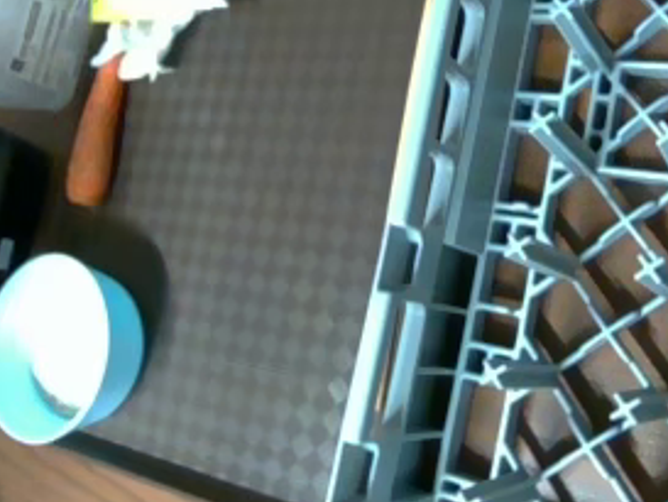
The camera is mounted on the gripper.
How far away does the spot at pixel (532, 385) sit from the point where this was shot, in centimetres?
38.3 centimetres
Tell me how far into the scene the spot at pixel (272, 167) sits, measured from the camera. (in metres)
0.512 metres
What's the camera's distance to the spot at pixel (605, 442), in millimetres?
378 millimetres
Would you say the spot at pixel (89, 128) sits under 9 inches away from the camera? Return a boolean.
false
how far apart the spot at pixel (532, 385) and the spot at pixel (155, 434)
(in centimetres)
26.0 centimetres
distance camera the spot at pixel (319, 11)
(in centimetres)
51.2 centimetres
